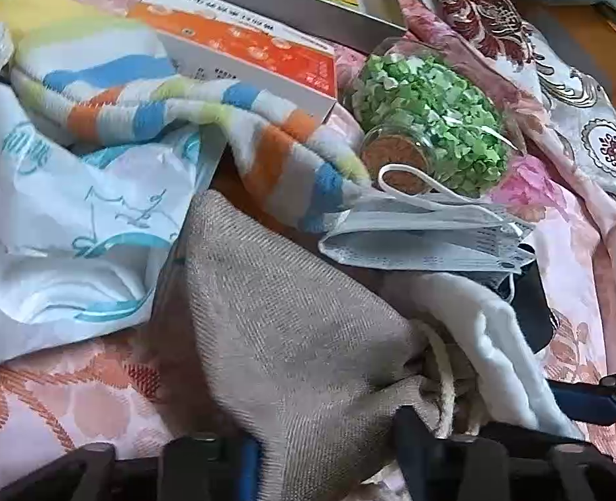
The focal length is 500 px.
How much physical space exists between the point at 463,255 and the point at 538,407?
0.071 meters

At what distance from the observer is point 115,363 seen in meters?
0.129

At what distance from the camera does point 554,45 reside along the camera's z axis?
530 millimetres

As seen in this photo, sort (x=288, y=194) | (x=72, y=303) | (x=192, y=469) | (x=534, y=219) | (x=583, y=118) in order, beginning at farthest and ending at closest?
(x=583, y=118), (x=534, y=219), (x=288, y=194), (x=72, y=303), (x=192, y=469)

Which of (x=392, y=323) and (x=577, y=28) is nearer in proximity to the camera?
(x=392, y=323)

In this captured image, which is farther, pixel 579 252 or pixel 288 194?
pixel 579 252

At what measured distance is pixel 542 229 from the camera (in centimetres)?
35.1

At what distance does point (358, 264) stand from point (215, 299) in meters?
0.080

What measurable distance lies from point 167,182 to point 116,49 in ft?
0.230

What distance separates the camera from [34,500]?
7.2 centimetres

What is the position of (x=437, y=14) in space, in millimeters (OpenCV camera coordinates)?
(132, -253, 470)

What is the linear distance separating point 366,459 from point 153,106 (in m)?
0.123

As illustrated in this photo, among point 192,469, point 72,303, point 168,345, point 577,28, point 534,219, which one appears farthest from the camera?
point 577,28

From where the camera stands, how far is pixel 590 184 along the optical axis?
40.1 centimetres

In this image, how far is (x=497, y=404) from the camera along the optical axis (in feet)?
0.545

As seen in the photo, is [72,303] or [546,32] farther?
[546,32]

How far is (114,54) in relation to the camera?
16.4 centimetres

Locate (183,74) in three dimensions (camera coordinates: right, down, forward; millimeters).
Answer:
(-67, -96, 250)

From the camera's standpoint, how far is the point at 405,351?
0.549ft

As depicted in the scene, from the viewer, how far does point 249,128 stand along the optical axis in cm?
14.8

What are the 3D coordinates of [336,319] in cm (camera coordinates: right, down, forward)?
(0.9, 2.2, 15.4)

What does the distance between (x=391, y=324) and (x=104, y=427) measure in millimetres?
98

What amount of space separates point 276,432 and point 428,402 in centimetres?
6.3
